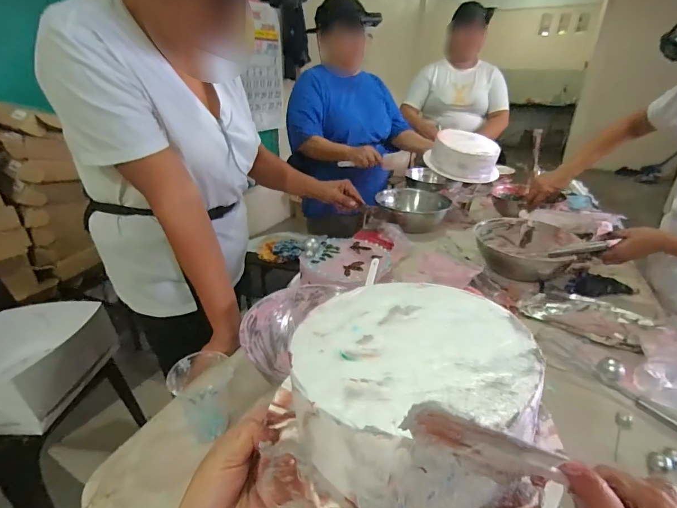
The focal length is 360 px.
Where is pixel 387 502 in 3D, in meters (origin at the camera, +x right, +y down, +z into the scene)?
(0.030, 0.153, 0.222)

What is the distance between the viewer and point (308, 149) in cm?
124.4

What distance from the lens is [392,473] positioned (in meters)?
0.22

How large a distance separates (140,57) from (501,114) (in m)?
1.68

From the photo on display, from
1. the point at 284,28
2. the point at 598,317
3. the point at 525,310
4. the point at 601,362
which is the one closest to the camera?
the point at 601,362

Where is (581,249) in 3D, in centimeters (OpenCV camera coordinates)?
(53.3, -1.0, 78.6)

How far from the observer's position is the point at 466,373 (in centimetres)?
25.4

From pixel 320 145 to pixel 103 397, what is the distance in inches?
47.27

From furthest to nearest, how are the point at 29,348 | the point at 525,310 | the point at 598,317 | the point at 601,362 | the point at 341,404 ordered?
1. the point at 29,348
2. the point at 525,310
3. the point at 598,317
4. the point at 601,362
5. the point at 341,404

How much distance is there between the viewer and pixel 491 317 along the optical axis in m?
0.31

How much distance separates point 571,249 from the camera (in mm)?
799

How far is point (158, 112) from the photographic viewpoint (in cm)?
57.4

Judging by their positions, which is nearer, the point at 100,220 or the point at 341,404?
the point at 341,404

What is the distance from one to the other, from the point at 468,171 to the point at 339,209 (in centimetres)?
46.8

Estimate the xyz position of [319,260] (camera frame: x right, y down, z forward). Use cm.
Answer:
(-3.9, 1.4, 77.0)

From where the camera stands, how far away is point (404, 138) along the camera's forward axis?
1480 millimetres

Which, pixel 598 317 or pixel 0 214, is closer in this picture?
pixel 598 317

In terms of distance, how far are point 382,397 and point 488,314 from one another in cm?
13.5

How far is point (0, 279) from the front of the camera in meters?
1.08

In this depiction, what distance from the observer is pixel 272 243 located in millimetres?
1274

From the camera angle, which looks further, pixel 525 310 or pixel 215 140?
pixel 525 310

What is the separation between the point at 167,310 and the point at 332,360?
1.916ft

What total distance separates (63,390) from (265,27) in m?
2.33
